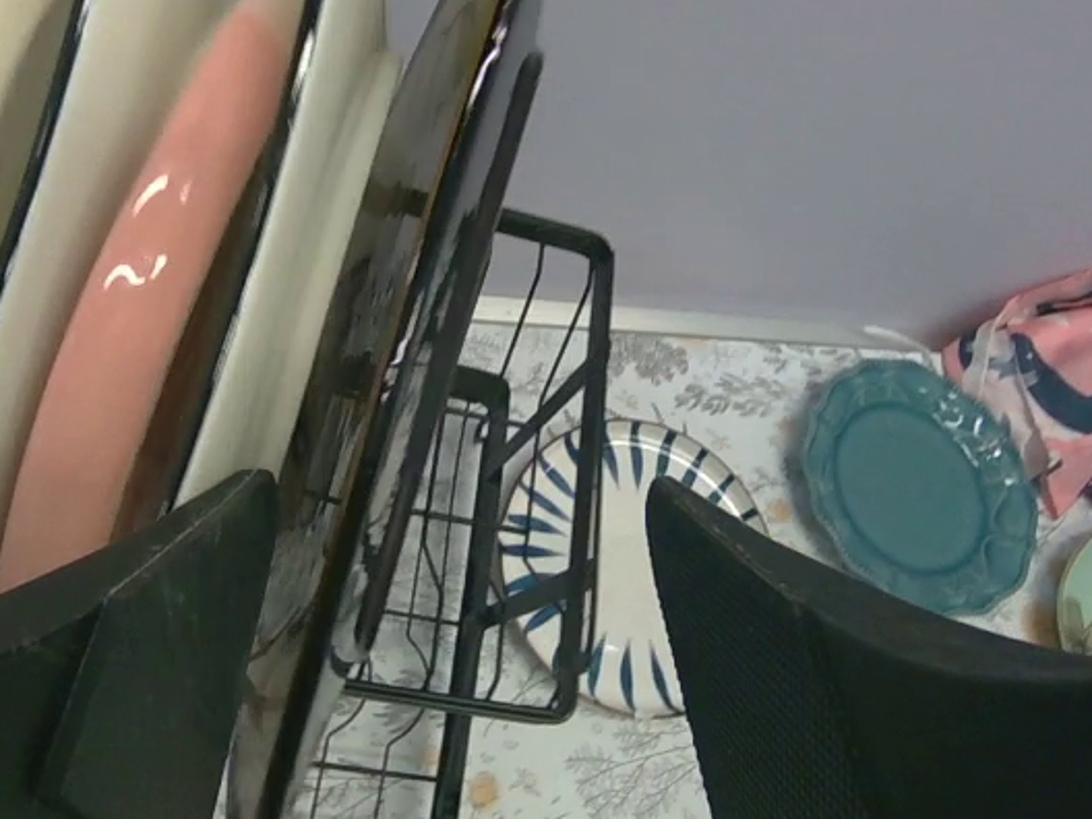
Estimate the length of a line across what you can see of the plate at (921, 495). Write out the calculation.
Real span ≈ 20.0 cm
Edges: (809, 422), (1030, 551)
Apparent span = √((1030 - 809)² + (551 - 422)²) = 256 px
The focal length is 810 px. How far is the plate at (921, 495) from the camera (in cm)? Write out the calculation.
Distance from the camera = focal length × real span / apparent span = 810 × 20.0 / 256 = 63.3 cm
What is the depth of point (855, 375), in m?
0.639
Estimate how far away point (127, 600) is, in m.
0.087
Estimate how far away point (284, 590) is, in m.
0.166
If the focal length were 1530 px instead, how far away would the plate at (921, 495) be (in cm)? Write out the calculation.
Distance from the camera = focal length × real span / apparent span = 1530 × 20.0 / 256 = 119.5 cm
